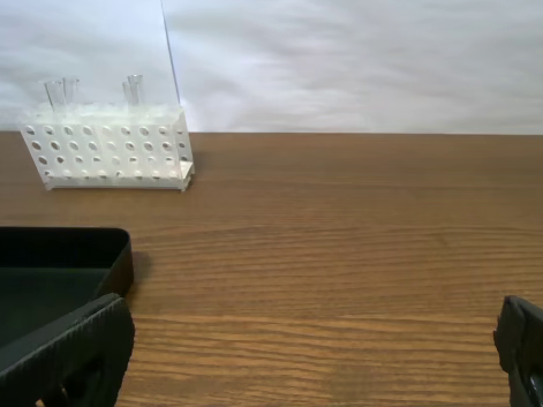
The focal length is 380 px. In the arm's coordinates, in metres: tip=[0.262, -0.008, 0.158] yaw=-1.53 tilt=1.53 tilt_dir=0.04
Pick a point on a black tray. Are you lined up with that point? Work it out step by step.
Black tray: pixel (27, 273)
Spot straight below the gripper: below the image
Error right in the image ≈ -0.266 m
Error up in the image ≈ 0.188 m
Image right, in the arm's axes = (cos(yaw), sin(yaw)) = (cos(-1.53), sin(-1.53)) = (0.041, -0.999)
Image up, in the arm's axes = (-sin(yaw), cos(yaw)) = (0.999, 0.041)
Move = error right × image right + error up × image up = -0.266 × (0.041, -0.999) + 0.188 × (0.999, 0.041) = (0.177, 0.273) m
Target = tip + move = (0.262, -0.008) + (0.177, 0.273) = (0.439, 0.265) m
Length of the move = √(0.177² + 0.273²) = 0.325 m
Lined up (within 0.02 m)? 0.325 ≥ 0.02, so no
